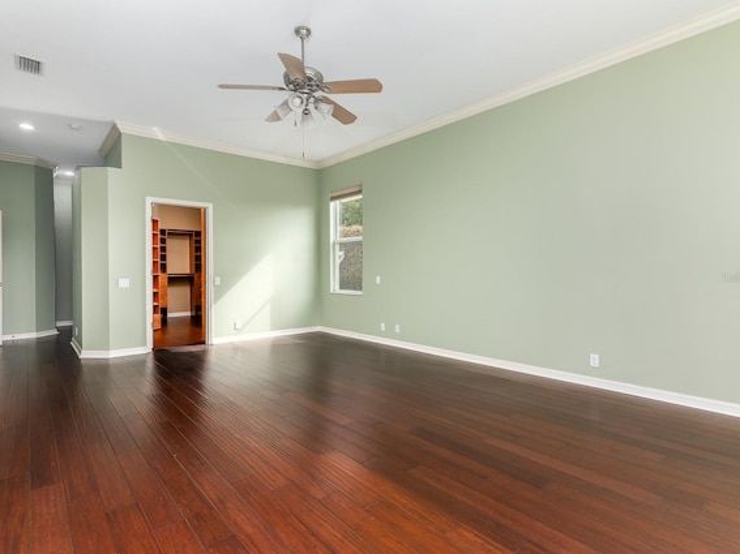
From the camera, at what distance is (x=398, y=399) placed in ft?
11.6

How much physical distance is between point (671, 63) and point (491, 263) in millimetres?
2410

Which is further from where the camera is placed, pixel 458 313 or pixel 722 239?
pixel 458 313

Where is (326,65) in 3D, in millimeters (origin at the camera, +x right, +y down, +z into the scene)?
(-431, -2089, 3802)

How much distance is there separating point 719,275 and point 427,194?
3.21 metres

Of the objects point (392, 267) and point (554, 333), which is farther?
point (392, 267)

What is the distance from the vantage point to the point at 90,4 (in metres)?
2.81

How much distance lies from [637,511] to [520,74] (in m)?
3.93

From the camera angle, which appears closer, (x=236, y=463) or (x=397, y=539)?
(x=397, y=539)

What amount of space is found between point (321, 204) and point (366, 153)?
1.46 m

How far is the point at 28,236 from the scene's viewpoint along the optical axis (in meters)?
6.57

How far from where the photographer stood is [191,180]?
5.85 metres

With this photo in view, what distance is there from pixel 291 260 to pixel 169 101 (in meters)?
3.25

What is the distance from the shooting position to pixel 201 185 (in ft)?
19.5

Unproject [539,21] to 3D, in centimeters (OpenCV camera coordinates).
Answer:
(138, -210, 323)

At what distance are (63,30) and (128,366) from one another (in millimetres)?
3544

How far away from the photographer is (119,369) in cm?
451

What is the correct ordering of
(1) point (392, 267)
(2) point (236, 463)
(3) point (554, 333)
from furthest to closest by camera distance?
(1) point (392, 267) > (3) point (554, 333) > (2) point (236, 463)

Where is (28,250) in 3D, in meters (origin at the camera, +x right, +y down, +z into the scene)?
(-6.06, -0.47, 6.59)

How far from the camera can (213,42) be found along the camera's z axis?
3.34 meters

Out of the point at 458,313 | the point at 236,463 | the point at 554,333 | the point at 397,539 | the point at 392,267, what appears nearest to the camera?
the point at 397,539

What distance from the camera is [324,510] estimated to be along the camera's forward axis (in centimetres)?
190

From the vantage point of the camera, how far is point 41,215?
6.73 metres
